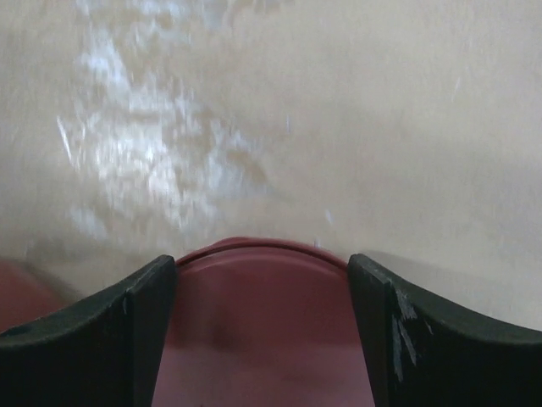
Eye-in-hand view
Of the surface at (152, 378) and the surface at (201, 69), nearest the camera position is the surface at (152, 378).
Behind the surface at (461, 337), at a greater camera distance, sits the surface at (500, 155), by 9.4 cm.
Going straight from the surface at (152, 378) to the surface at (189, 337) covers 3.7 cm.
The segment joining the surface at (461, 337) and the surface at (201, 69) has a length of 14.5 cm.
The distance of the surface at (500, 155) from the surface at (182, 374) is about 16.7 cm.
